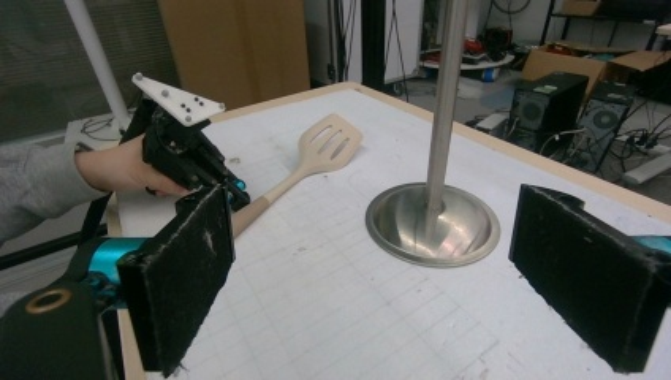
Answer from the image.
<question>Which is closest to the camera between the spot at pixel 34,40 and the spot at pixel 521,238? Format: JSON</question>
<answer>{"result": "spot at pixel 521,238"}</answer>
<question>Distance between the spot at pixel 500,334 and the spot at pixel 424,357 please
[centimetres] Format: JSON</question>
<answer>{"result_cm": 6.5}</answer>
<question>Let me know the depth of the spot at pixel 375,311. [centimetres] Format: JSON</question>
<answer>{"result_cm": 29.4}</answer>
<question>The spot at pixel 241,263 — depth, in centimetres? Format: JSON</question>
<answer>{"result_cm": 35.2}</answer>
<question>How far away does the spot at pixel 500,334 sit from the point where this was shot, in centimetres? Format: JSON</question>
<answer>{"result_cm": 26.9}</answer>
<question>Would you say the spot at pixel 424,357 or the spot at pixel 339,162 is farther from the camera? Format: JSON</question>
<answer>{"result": "spot at pixel 339,162"}</answer>
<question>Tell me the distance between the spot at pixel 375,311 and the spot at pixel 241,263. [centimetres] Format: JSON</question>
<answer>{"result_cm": 14.6}</answer>
